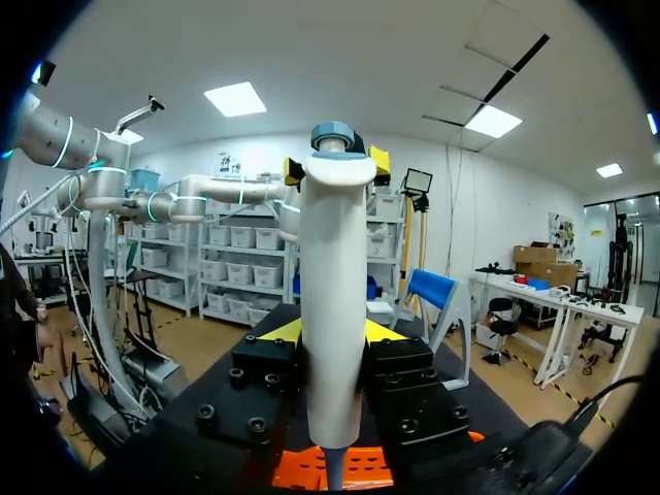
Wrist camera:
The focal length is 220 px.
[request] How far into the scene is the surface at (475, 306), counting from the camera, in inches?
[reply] 102.0
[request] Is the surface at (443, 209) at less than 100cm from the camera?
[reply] No
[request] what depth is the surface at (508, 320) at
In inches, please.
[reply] 79.9
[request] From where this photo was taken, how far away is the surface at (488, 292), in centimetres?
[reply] 248.1
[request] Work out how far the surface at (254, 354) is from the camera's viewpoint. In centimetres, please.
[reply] 6.4
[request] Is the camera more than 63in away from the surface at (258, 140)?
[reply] Yes
